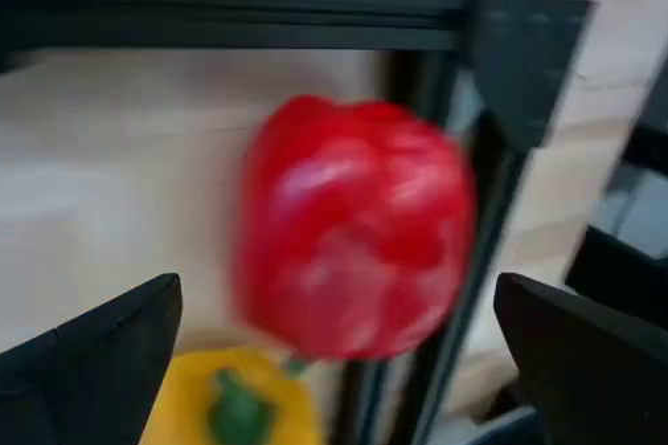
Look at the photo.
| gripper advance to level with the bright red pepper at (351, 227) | 1.8cm |
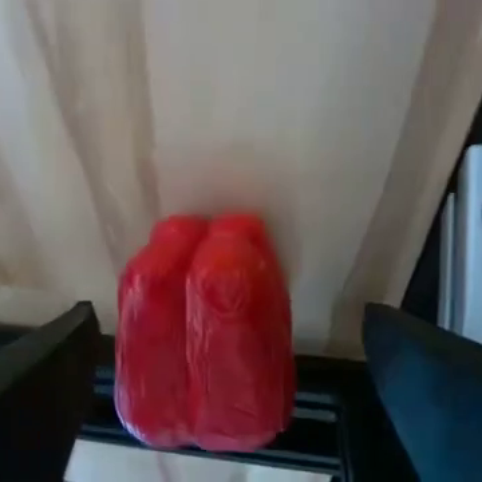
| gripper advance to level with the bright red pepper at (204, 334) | 0.9cm |
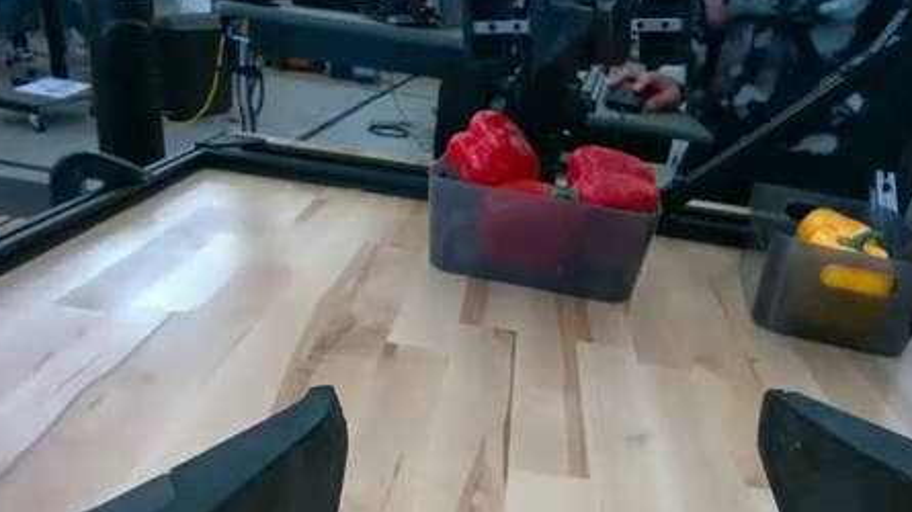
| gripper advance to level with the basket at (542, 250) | 43.7cm |
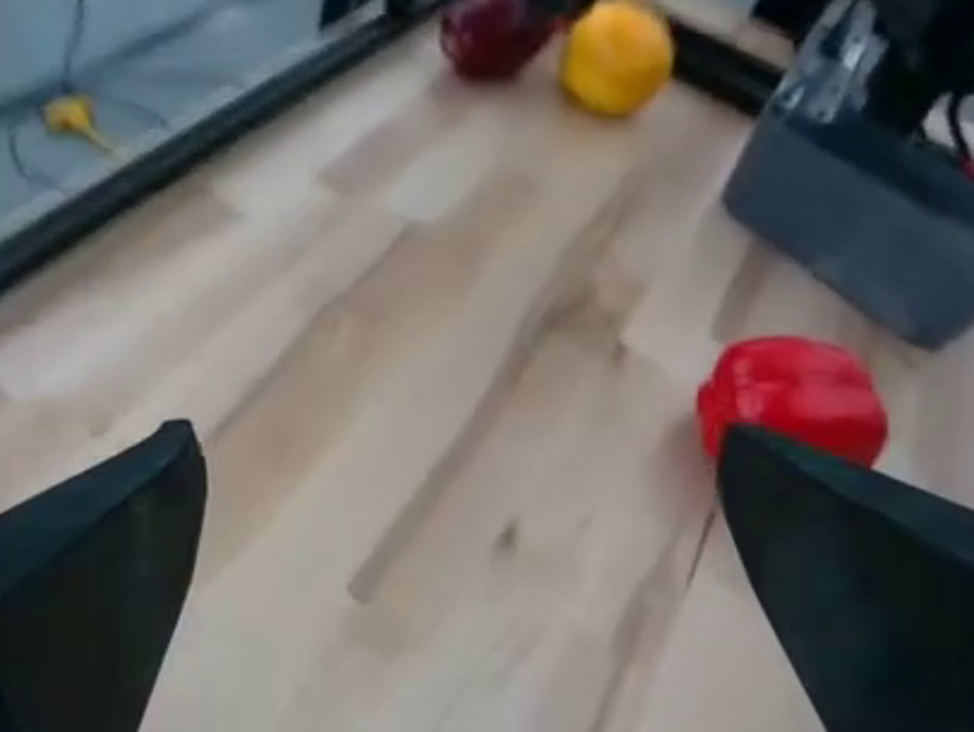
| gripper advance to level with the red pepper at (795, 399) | 24.0cm |
